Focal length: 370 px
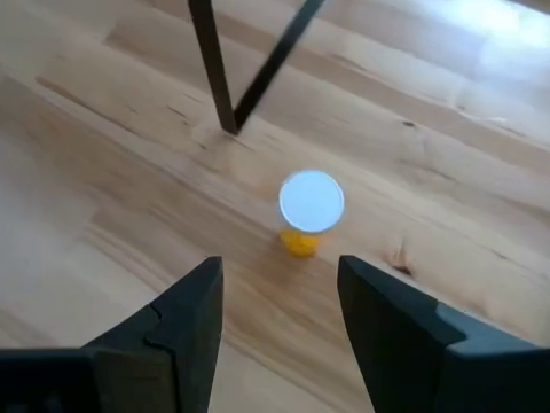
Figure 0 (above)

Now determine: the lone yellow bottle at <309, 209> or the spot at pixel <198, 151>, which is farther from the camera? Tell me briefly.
That's the spot at pixel <198, 151>.
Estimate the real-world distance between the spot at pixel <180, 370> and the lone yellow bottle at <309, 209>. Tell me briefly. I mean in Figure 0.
Straight line: 9.7 cm.
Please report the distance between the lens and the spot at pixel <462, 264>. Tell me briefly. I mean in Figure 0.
It's 20.9 cm away.
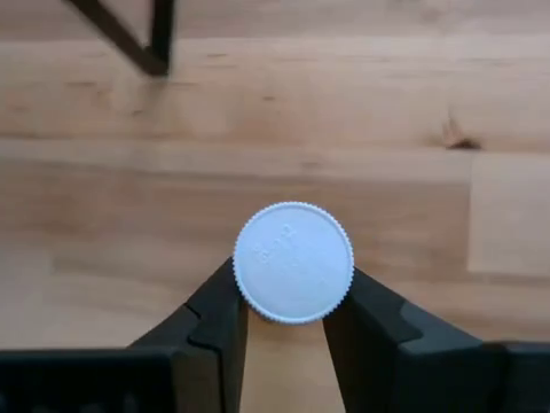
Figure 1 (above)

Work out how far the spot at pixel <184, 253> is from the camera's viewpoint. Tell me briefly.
About 15.4 cm.
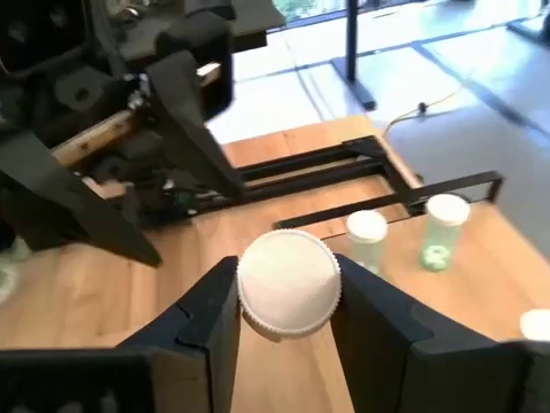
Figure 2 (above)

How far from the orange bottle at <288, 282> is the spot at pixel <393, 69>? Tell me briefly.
It's about 295.4 cm.
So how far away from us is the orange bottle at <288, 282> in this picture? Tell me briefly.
Somewhere near 9.2 cm.
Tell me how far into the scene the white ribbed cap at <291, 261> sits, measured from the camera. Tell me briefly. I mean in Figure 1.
Somewhere near 7.9 cm.
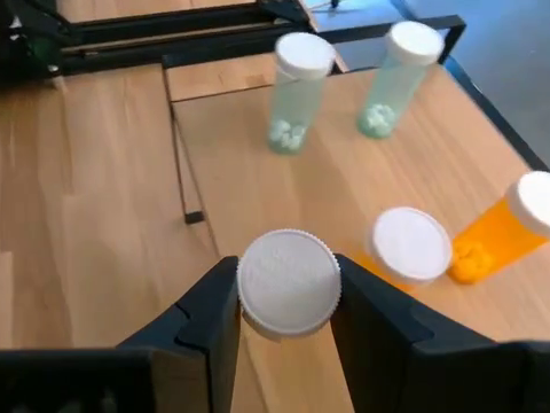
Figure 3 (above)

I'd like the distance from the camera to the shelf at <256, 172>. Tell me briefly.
Around 20.8 cm.
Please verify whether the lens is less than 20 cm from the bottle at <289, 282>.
yes
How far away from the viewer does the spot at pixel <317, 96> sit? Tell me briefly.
I'd say 18.7 cm.
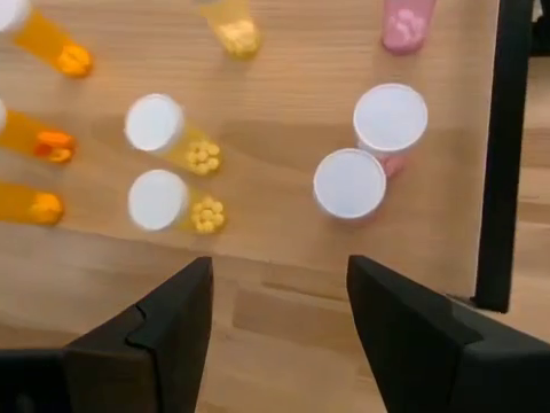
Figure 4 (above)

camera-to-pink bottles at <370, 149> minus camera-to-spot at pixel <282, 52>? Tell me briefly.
I'd say -7.9 cm.
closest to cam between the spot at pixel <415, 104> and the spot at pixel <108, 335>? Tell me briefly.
the spot at pixel <108, 335>
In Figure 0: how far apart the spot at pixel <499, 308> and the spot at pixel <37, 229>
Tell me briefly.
Somewhere around 26.1 cm.
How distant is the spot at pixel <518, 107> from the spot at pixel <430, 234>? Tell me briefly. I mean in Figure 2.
I'd say 241.7 cm.
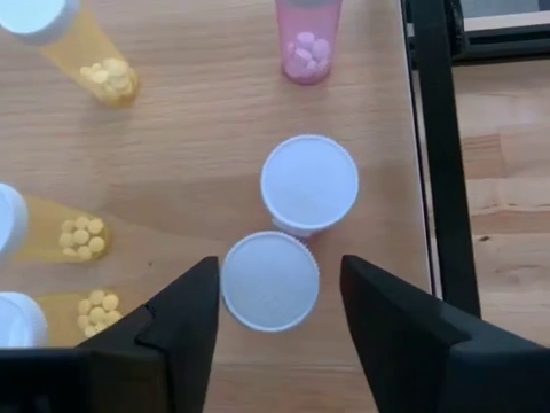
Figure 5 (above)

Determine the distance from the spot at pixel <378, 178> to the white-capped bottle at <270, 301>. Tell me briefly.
Best guess: 8.9 cm.
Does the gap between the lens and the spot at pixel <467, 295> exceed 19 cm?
no
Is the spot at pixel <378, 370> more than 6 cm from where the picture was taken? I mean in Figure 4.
yes
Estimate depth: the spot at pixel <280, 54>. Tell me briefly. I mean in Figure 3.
16.9 cm from the camera.
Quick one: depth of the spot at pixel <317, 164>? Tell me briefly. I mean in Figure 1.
15.4 cm, roughly.
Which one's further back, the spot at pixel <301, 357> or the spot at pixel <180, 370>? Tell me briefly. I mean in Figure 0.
The spot at pixel <301, 357> is further.
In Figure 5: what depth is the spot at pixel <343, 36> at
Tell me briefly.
Roughly 17.3 cm.
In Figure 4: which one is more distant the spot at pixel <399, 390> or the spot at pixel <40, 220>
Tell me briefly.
The spot at pixel <40, 220>, by depth.
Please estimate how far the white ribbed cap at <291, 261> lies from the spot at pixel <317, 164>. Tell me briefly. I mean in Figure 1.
8.1 cm or so.
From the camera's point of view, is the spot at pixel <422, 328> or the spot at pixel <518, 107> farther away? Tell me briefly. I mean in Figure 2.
Looks like the spot at pixel <518, 107>.
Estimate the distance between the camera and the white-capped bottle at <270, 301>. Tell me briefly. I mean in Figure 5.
The depth is 9.5 cm.
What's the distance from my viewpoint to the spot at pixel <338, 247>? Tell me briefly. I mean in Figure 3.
Roughly 19.1 cm.
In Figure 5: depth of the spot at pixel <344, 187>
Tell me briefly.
Somewhere near 10.0 cm.
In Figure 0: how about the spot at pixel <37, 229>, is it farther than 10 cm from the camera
yes
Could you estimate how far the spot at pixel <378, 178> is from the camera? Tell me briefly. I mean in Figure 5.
The depth is 16.3 cm.
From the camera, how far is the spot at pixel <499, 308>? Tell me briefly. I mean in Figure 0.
I'd say 20.1 cm.
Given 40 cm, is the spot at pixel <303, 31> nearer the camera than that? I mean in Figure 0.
yes
